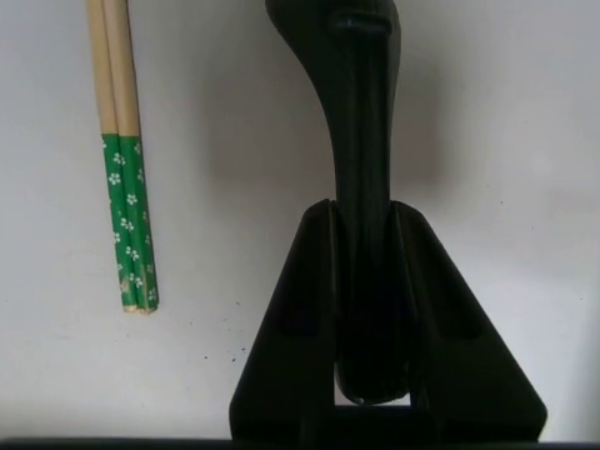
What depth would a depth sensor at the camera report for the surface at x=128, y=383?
The photo places the surface at x=128, y=383 at a depth of 21.0 centimetres.

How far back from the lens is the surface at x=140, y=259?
The depth of the surface at x=140, y=259 is 18.3 centimetres.

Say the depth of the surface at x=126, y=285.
From the viewpoint of this photo, the surface at x=126, y=285 is 18.6 centimetres away.

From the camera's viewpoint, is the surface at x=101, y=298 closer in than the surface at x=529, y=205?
nope

